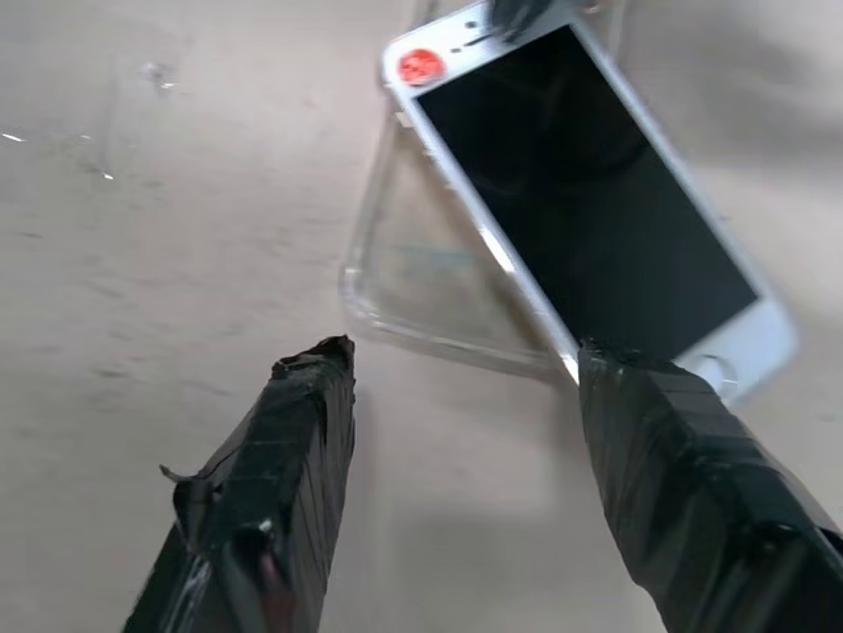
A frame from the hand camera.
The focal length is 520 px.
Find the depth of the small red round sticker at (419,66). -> 124 millimetres.
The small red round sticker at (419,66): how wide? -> 11 millimetres.
